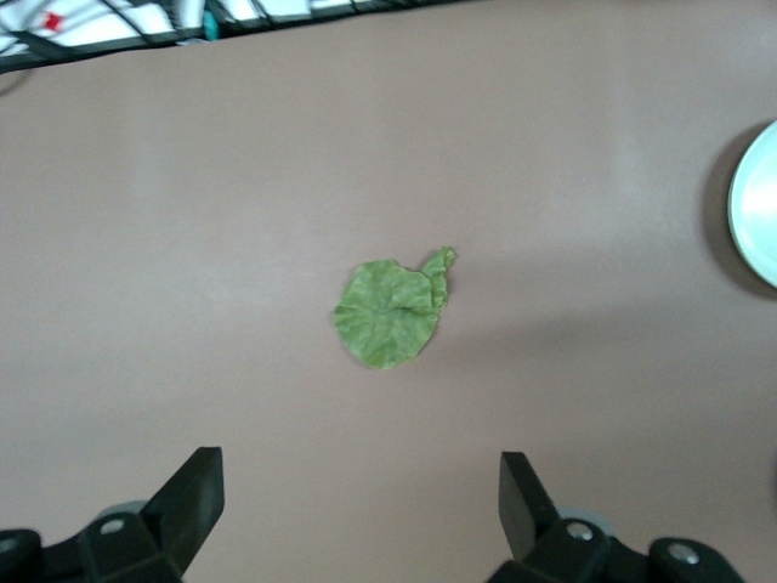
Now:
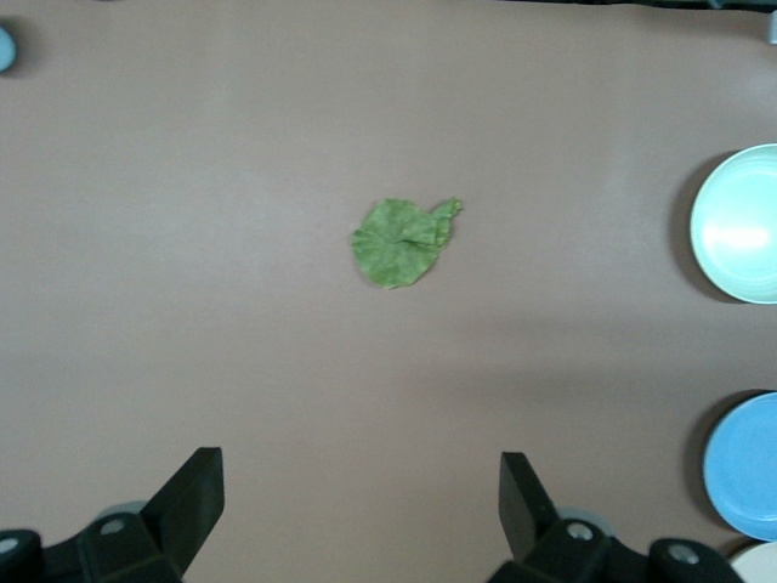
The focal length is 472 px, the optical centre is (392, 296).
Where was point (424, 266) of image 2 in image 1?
[425, 334]
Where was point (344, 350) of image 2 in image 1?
[351, 449]
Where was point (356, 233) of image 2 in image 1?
[338, 310]
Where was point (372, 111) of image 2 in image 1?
[327, 163]
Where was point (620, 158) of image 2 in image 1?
[630, 159]
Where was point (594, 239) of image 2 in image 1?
[618, 260]
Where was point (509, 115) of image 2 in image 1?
[489, 136]
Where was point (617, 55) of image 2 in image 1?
[600, 40]
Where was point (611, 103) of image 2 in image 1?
[605, 98]
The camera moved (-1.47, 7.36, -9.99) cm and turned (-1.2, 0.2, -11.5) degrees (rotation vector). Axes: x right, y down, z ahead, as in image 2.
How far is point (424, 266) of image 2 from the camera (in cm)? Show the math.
Match in image 1: (425, 334)
Lens distortion: small
Without the rotation = (425, 334) rotated by (1.2, -0.2, 11.5) degrees = (416, 330)
Parallax in y = 330 − 266 = 64 px
Pixels from centre = 330 − 296 = 34 px
Depth = (focal length × move down − pixels from centre × move ahead) ÷ parallax = (472 × 7.36 − 34 × (-9.99)) ÷ 64 = (3473.92 − (-339.66)) ÷ 64 = 3813.58 ÷ 64 = 59.6 cm
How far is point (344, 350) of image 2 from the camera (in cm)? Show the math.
Match in image 1: (351, 449)
Lens distortion: small
Without the rotation = (351, 449) rotated by (1.2, -0.2, 11.5) degrees = (321, 427)
Parallax in y = 427 − 350 = 77 px
Pixels from centre = 427 − 296 = 131 px
Depth = (focal length × move down − pixels from centre × move ahead) ÷ parallax = (472 × 7.36 − 131 × (-9.99)) ÷ 77 = (3473.92 − (-1308.69)) ÷ 77 = 4782.61 ÷ 77 = 62.1 cm
